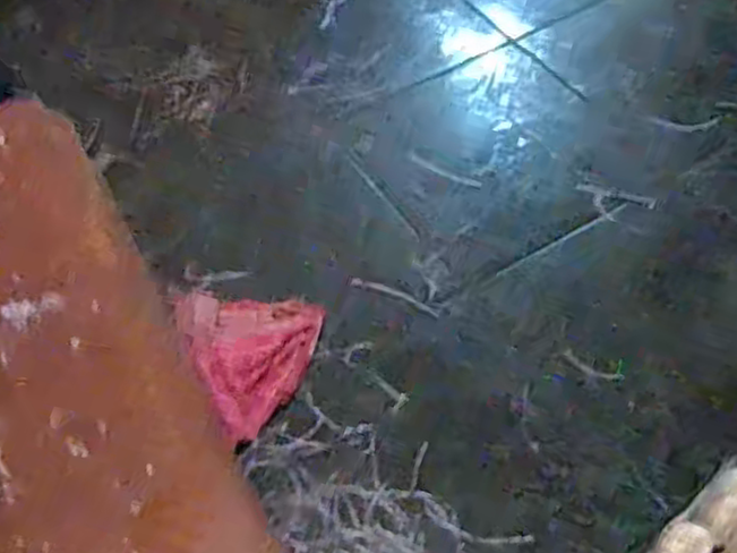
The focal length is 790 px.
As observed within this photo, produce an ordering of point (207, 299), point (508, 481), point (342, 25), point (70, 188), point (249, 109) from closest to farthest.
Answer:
point (70, 188), point (508, 481), point (207, 299), point (249, 109), point (342, 25)

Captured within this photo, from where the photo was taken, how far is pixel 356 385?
1.041 m

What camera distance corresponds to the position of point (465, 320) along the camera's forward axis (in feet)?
3.609

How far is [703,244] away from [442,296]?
39.1 centimetres

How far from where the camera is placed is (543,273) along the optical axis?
1.160m

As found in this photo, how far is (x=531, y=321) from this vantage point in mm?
1102

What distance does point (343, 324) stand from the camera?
109.7 centimetres

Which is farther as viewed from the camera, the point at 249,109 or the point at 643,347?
the point at 249,109

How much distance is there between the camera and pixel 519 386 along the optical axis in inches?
40.65

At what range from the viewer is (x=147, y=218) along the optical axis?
1121mm

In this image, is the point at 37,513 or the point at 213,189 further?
the point at 213,189

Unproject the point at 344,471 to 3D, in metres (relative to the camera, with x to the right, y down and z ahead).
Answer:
(-0.030, 0.242, 0.969)

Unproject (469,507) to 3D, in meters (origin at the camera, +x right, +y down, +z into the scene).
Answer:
(0.119, 0.274, 0.939)

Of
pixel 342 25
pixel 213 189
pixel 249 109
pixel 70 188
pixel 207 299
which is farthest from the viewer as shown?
pixel 342 25

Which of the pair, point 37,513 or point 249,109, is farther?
point 249,109

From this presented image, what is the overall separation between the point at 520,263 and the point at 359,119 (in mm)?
386

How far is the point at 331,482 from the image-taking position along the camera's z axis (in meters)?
0.957

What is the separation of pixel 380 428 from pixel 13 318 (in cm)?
57.9

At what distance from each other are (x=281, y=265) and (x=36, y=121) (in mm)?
544

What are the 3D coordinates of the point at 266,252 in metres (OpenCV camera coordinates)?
(-0.151, -0.035, 1.161)

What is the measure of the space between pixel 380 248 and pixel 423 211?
0.102 meters

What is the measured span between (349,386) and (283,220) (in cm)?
30.3

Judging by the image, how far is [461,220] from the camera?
1.232 meters
